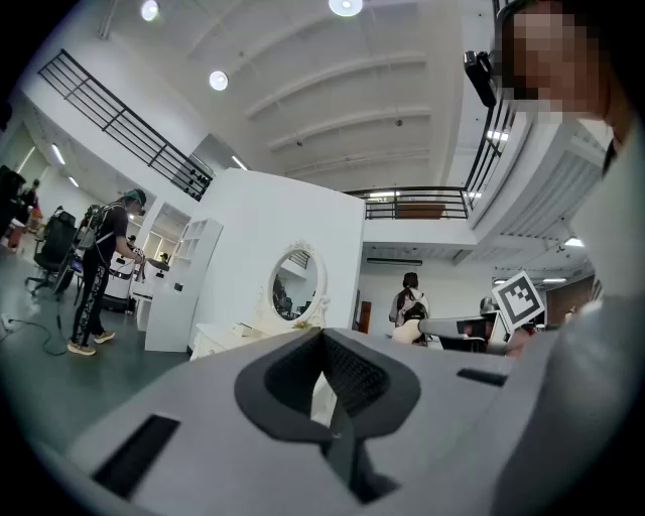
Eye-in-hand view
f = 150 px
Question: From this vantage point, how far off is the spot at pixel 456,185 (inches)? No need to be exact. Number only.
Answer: 133

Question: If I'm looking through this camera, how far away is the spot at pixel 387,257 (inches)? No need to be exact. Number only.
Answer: 144

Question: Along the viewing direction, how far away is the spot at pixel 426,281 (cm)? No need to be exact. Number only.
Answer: 314

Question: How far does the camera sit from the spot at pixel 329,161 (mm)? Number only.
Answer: 5445

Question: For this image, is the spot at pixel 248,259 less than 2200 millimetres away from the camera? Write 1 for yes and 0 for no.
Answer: 1

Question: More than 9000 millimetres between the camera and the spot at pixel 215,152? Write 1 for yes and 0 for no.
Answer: 0

